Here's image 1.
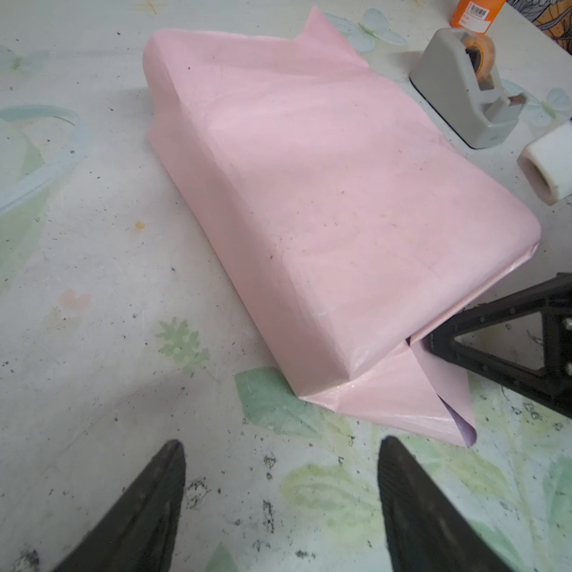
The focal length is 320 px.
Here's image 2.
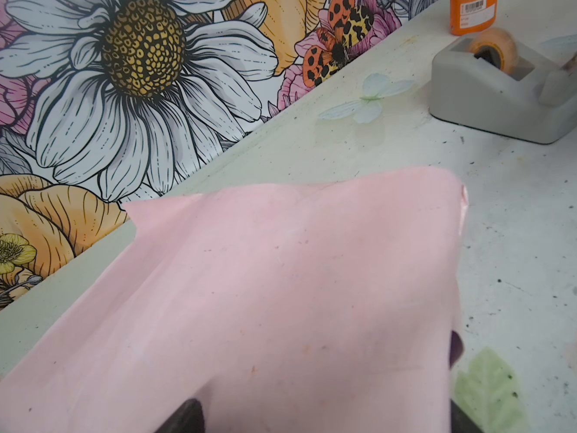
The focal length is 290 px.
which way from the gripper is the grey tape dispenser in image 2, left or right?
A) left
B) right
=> B
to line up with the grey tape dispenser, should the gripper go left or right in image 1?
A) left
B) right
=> B
